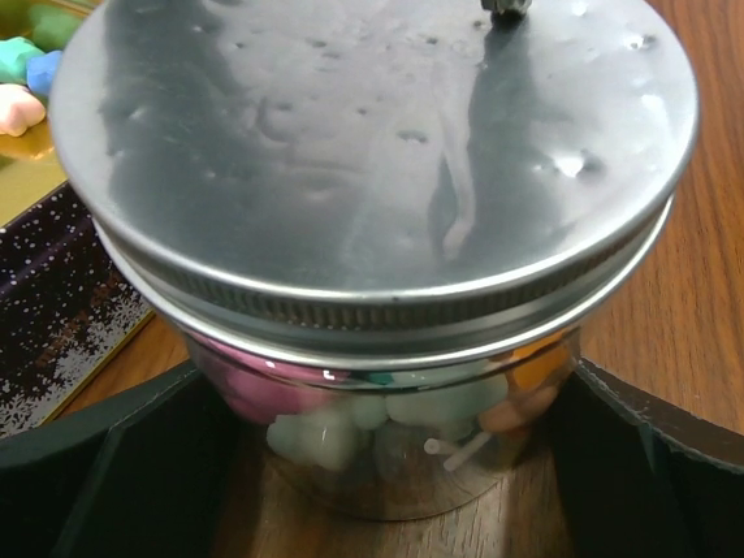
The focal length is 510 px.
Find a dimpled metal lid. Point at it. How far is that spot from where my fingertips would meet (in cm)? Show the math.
Where the fingertips would meet: pixel (396, 353), depth ≈ 14.8 cm
Dimpled metal lid: pixel (310, 141), depth ≈ 6.0 cm
Ahead = object depth − fingertip depth = 6.0 − 14.8 = -8.8 cm
Right of the fingertips ≈ -0.5 cm
Down from the fingertips ≈ -4.0 cm
Total distance = √(ahead² + right² + down²) = √((-8.8)² + (-0.5)² + (-4.0)²) = 9.7 cm
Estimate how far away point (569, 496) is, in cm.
12.0
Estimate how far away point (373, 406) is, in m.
0.07
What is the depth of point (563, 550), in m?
0.12
